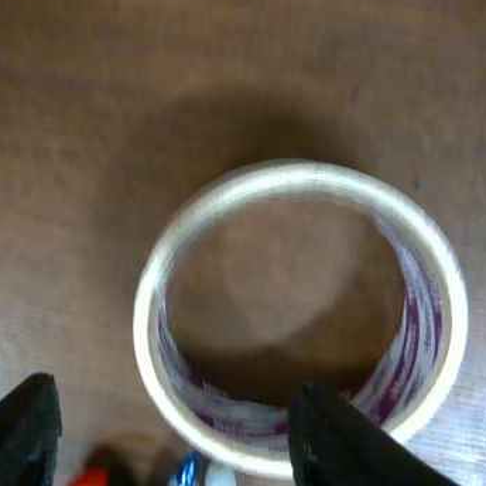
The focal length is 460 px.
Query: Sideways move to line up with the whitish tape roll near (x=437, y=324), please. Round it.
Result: Just about 7 centimeters right.
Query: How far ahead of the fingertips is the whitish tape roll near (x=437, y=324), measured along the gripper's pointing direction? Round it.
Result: The whitish tape roll near (x=437, y=324): 3 centimeters.
